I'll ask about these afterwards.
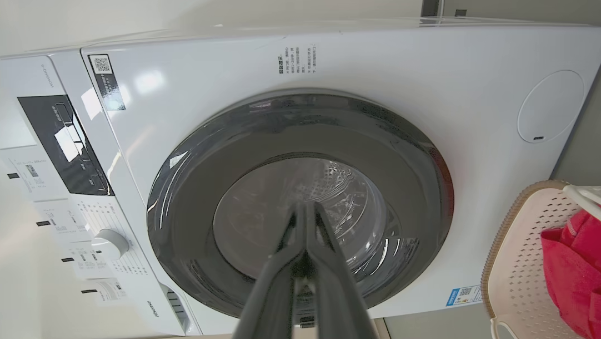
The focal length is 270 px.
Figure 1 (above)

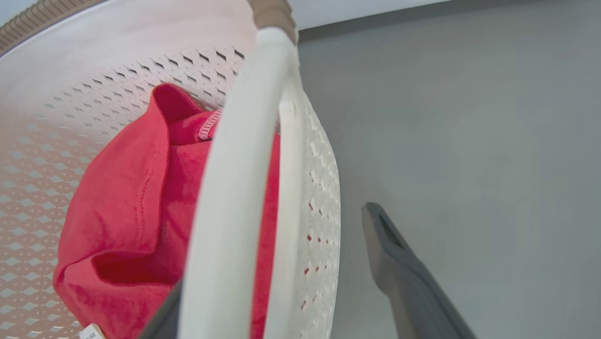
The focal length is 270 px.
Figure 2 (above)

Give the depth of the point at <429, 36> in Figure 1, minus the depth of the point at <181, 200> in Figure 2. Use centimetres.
13.7 centimeters
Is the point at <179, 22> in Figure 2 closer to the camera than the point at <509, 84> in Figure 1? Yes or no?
yes
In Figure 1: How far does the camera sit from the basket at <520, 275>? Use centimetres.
roughly 41.6 centimeters
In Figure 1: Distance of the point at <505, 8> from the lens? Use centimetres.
roughly 44.9 centimeters
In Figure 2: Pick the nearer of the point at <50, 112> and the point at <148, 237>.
the point at <148, 237>
